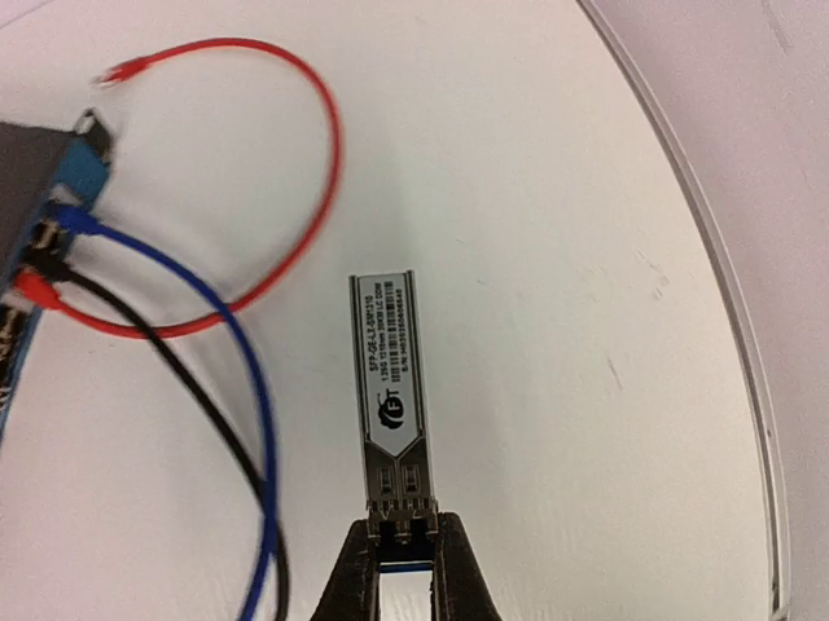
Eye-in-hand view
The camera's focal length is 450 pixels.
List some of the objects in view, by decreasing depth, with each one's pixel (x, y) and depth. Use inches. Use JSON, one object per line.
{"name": "blue ethernet cable", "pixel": [70, 217], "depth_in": 7.5}
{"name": "black cable", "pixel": [52, 268], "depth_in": 7.1}

